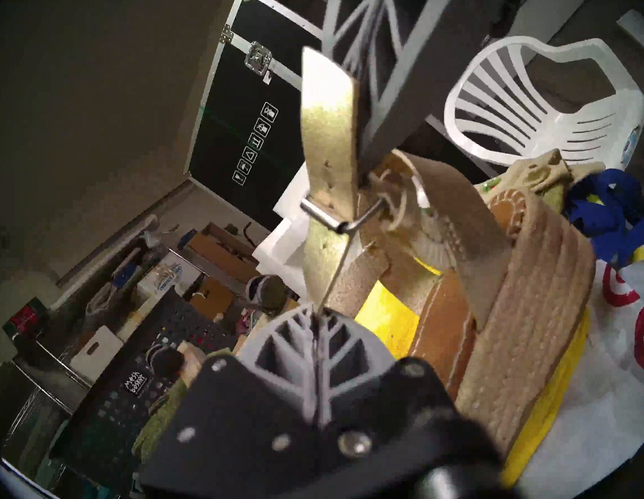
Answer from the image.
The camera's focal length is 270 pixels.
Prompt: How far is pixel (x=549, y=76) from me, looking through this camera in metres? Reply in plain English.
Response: Somewhere near 1.62 m.

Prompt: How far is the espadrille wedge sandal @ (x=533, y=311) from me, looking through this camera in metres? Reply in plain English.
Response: Somewhere near 0.12 m.

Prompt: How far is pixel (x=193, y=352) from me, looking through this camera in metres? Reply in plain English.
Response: Somewhere near 0.42 m.

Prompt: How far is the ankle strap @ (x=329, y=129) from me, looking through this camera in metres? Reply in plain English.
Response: Somewhere near 0.08 m.

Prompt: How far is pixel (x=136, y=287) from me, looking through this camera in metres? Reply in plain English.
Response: Somewhere near 1.98 m.

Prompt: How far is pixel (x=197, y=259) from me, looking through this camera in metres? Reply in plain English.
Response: Somewhere near 2.72 m.

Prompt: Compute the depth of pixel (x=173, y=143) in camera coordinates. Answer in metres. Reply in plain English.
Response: About 3.41 m from the camera.

